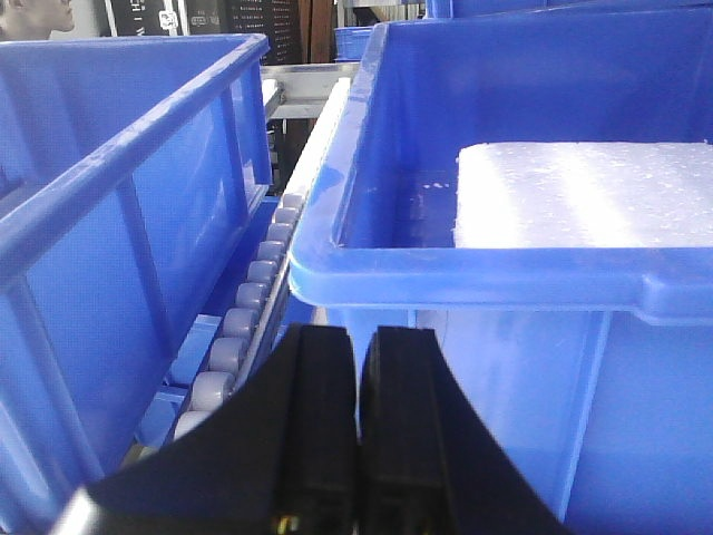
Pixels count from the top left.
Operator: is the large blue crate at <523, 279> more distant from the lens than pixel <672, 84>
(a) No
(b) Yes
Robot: a
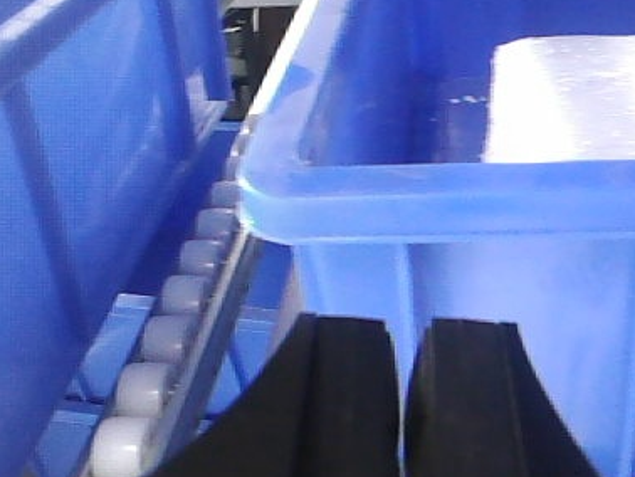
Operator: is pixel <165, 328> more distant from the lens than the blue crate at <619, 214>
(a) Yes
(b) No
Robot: a
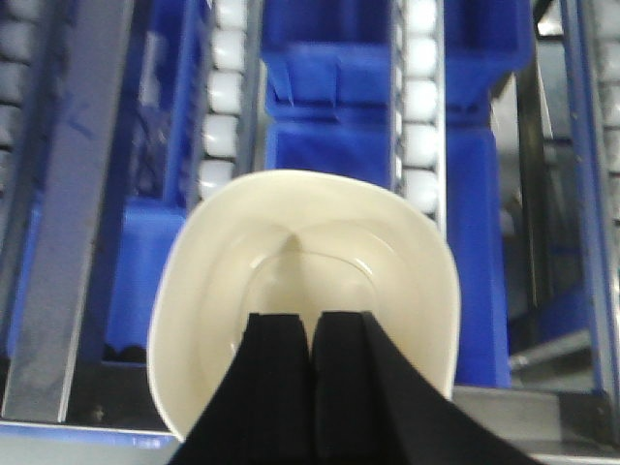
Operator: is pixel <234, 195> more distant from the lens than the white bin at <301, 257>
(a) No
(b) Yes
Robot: a
